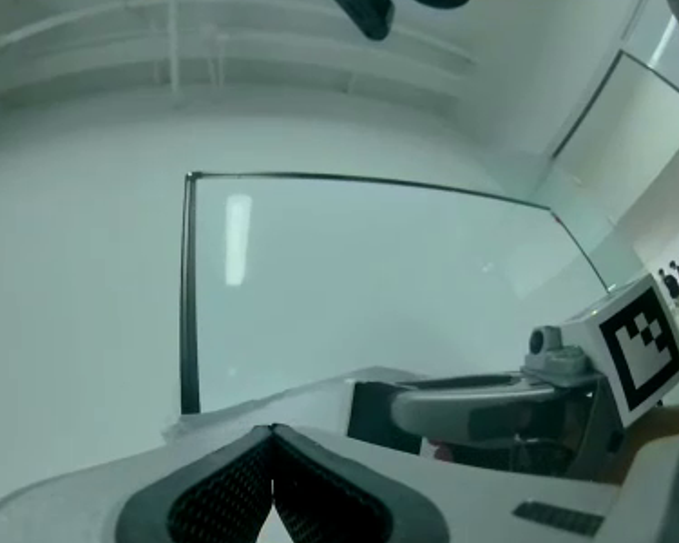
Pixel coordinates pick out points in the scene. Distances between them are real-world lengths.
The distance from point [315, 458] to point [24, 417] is 75.5cm.
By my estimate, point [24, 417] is 29.6cm from the camera.
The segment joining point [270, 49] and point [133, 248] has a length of 164.9cm.
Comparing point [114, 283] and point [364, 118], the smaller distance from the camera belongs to point [114, 283].
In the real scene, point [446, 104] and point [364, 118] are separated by 117.1cm, point to point.
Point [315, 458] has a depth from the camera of 7.6cm.
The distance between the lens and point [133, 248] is 65.5cm.
